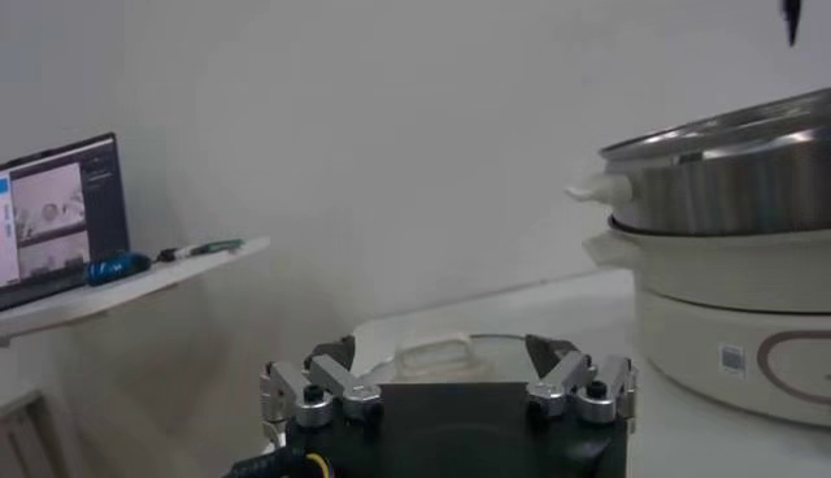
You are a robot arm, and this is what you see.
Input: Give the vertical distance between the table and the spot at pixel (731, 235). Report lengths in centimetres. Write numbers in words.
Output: Fifteen centimetres.
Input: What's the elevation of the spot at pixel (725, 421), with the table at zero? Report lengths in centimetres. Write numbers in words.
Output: Zero centimetres.
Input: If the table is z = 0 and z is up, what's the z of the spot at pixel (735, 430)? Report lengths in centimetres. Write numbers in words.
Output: Zero centimetres.
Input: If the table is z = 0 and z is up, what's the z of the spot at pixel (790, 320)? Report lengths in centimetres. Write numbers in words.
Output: Nine centimetres.
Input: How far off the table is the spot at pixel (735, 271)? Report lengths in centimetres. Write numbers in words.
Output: Twelve centimetres.
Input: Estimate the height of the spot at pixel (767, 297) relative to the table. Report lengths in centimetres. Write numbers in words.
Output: Ten centimetres.
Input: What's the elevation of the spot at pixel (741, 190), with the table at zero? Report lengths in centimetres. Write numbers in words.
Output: Eighteen centimetres.
